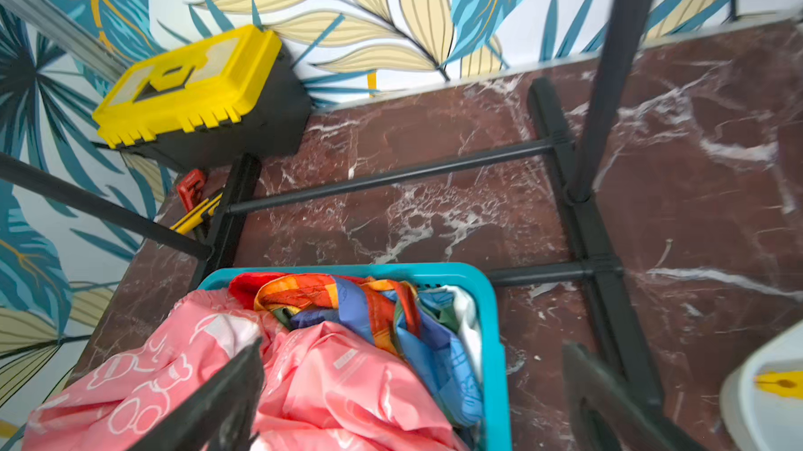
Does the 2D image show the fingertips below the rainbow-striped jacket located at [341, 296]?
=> Yes.
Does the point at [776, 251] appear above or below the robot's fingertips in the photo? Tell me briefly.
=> The point at [776, 251] appears above the robot's fingertips in the photo.
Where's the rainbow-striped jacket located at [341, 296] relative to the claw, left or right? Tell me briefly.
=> Looks like left.
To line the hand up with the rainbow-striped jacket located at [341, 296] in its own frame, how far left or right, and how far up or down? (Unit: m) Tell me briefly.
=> Shift 0.061 m to the left and 0.106 m down.
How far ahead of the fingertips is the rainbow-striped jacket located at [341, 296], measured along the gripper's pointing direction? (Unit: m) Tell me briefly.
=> Estimated 0.130 m.
